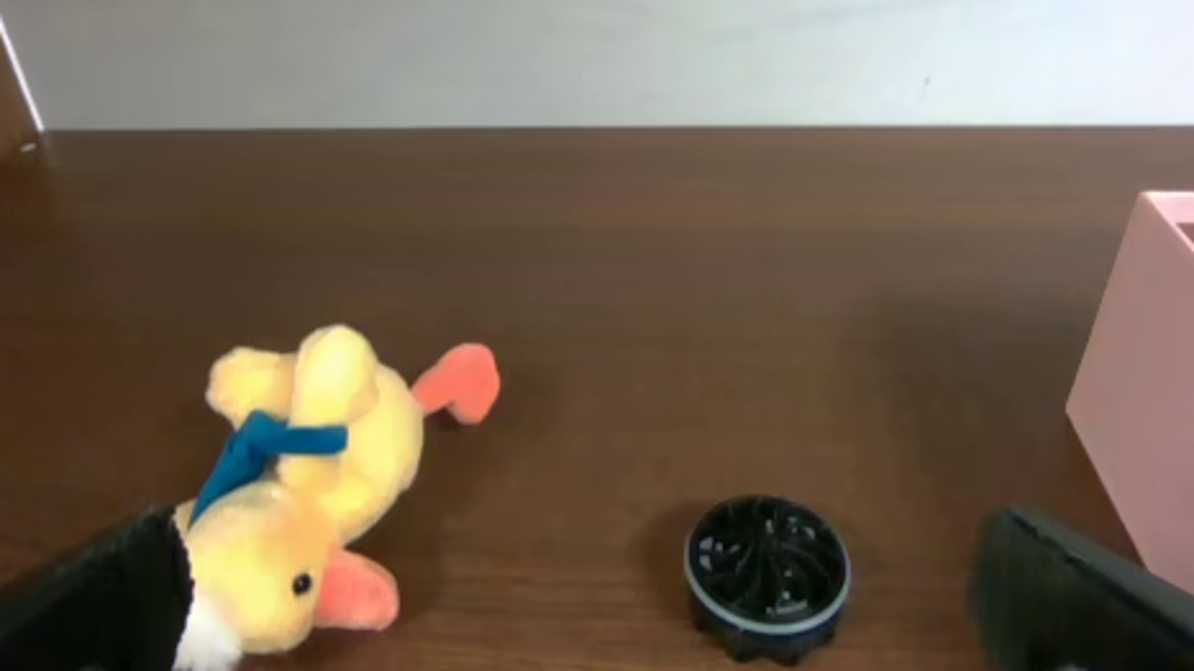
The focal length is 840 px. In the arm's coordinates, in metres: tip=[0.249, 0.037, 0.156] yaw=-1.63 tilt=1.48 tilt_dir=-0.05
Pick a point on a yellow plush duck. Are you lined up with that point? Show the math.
Yellow plush duck: at (298, 490)
Going straight down, the gripper lands: below the picture
Offset right in the picture ~ -0.099 m
Offset up in the picture ~ 0.125 m
Picture right, in the arm's axes = (cos(yaw), sin(yaw)) = (cos(-1.63), sin(-1.63)) = (-0.059, -0.998)
Picture up, in the arm's axes = (-sin(yaw), cos(yaw)) = (0.998, -0.059)
Move = offset right * picture right + offset up * picture up = -0.099 * (-0.059, -0.998) + 0.125 * (0.998, -0.059) = (0.131, 0.091) m
Goal = tip + move = (0.249, 0.037) + (0.131, 0.091) = (0.380, 0.128) m
Length of the move = sqrt(0.131**2 + 0.091**2) = 0.160 m
Lined up (within 0.02 m)? 0.160 >= 0.02, so no
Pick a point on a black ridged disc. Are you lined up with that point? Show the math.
Black ridged disc: at (769, 572)
Going straight down, the gripper lands: below the picture
Offset right in the picture ~ 0.052 m
Offset up in the picture ~ 0.109 m
Picture right, in the arm's axes = (cos(yaw), sin(yaw)) = (cos(-1.63), sin(-1.63)) = (-0.059, -0.998)
Picture up, in the arm's axes = (-sin(yaw), cos(yaw)) = (0.998, -0.059)
Move = offset right * picture right + offset up * picture up = 0.052 * (-0.059, -0.998) + 0.109 * (0.998, -0.059) = (0.106, -0.058) m
Goal = tip + move = (0.249, 0.037) + (0.106, -0.058) = (0.355, -0.021) m
Length of the move = sqrt(0.106**2 + (-0.058)**2) = 0.121 m
Lined up (within 0.02 m)? 0.121 >= 0.02, so no
